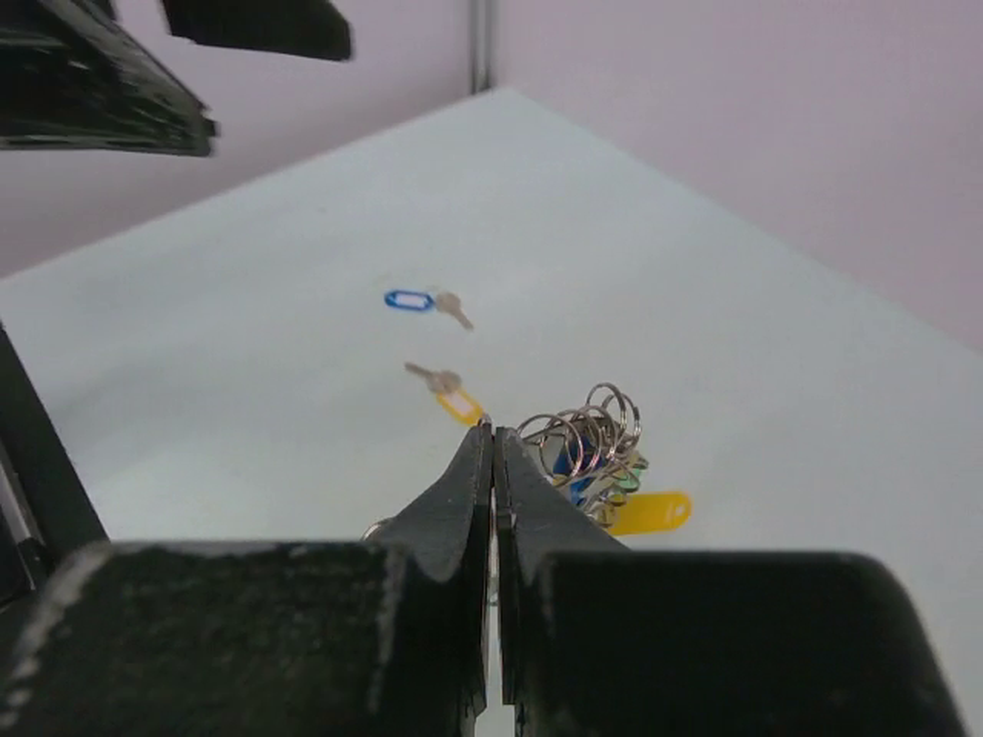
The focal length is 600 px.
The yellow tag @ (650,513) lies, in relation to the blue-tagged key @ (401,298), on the right side of it in the image.
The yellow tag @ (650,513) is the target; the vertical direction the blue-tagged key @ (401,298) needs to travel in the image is down.
